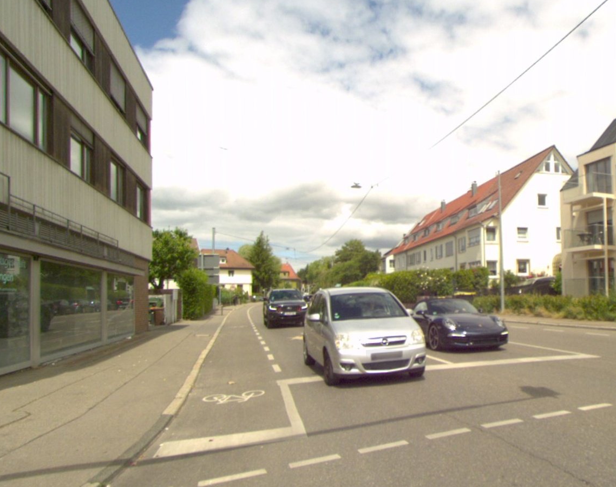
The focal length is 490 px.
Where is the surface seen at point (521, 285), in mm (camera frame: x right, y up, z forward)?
(18344, -3463, 38981)

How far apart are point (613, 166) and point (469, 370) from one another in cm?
2073

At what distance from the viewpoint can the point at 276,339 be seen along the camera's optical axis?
58.8 feet

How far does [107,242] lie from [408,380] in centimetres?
1136

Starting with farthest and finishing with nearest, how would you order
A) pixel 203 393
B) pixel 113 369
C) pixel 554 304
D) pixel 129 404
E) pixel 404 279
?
pixel 404 279 → pixel 554 304 → pixel 113 369 → pixel 203 393 → pixel 129 404

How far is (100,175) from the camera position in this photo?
652 inches

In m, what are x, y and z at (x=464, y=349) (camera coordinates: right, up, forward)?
(4.15, -2.75, 12.11)

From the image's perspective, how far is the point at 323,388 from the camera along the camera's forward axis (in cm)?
847

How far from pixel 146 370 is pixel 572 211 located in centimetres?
2327

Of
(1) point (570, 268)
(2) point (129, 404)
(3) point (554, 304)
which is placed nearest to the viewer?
(2) point (129, 404)

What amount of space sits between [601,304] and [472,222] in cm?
2709

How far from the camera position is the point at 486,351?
1149 cm

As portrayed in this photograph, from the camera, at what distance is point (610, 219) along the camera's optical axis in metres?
23.7

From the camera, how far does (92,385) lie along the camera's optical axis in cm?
1004

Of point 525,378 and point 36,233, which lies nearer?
point 525,378

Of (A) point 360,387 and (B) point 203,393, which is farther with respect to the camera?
(B) point 203,393

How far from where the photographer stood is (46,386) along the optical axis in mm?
10145

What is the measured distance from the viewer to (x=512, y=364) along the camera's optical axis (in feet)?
30.6

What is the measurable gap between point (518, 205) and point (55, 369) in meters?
36.7

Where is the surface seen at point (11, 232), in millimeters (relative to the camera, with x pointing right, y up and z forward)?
(-5057, 127, 10463)

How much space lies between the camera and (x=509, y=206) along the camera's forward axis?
39620 millimetres

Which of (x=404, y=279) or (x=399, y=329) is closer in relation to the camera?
(x=399, y=329)

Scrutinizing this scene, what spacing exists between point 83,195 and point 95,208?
1014 millimetres
